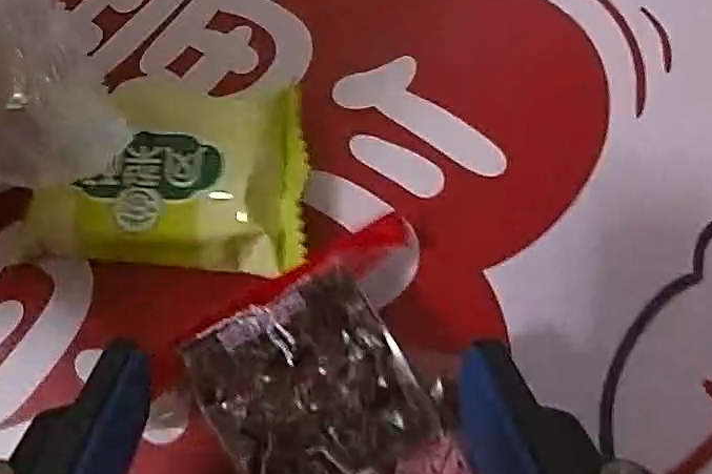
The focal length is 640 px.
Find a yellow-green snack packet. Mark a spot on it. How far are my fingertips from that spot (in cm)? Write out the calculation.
Where the fingertips would meet: at (309, 358), depth ≈ 12.9 cm
Yellow-green snack packet: at (205, 186), depth ≈ 14.1 cm
Forward = object depth - fingertip depth = 14.1 - 12.9 = 1.2 cm
Right of the fingertips ≈ -2.3 cm
Down from the fingertips ≈ -3.5 cm
Total distance = √(forward² + right² + down²) = √(1.2² + (-2.3)² + (-3.5)²) = 4.4 cm
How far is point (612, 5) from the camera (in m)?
0.182
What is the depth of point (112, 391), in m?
0.099
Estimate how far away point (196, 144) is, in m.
0.145
